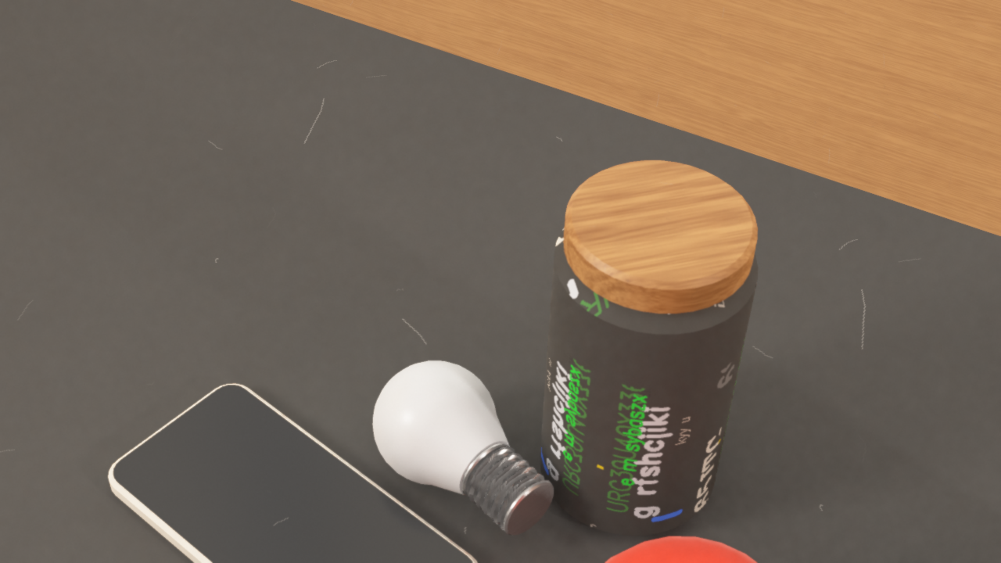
### point (590, 252) or point (400, 398) nearer to camera
Tell me briefly.
I'd say point (590, 252).

### From the camera, how far is point (966, 478)? No need to be exact. Tell me briefly.
Maybe 59 centimeters.

### Depth estimate for the jar at pixel (645, 343), please. No need to be exact. Tell me briefly.
Depth: 48 centimeters.

### camera to the bulb at pixel (457, 443) distance pls
No need to be exact. Tell me briefly.
54 centimeters or so.

### the depth at point (433, 203)? No need to be exact. Tell me briefly.
70 centimeters from the camera.

### For the log: distance between the jar at pixel (645, 343) and the bulb at pixel (457, 443)? No need to be exact. Tell me briefly.
Just about 10 centimeters.

### What is the true 3D distance from point (457, 417) to point (400, 398)? No need to be exact. Tell me briefly.
I'd say 2 centimeters.

